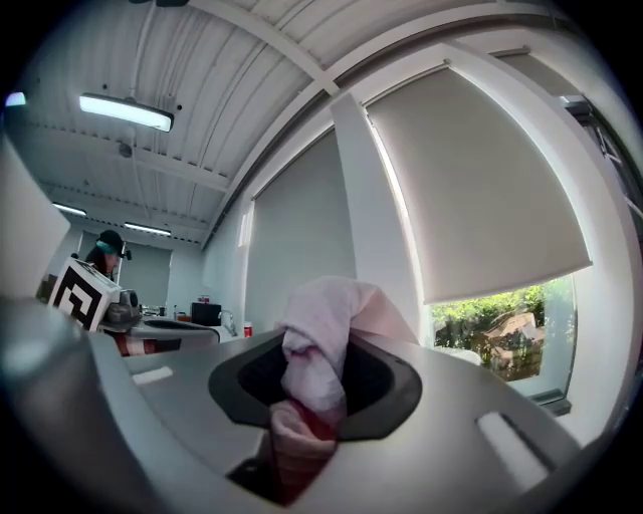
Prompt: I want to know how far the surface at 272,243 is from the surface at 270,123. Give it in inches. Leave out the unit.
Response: 51.6

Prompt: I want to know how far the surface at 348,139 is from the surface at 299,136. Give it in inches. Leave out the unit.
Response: 27.8

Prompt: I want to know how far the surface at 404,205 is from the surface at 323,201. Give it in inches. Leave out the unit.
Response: 22.4

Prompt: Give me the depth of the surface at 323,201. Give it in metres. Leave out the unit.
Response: 1.045

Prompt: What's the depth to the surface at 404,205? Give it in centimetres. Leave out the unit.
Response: 64.4

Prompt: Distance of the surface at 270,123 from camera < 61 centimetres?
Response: No

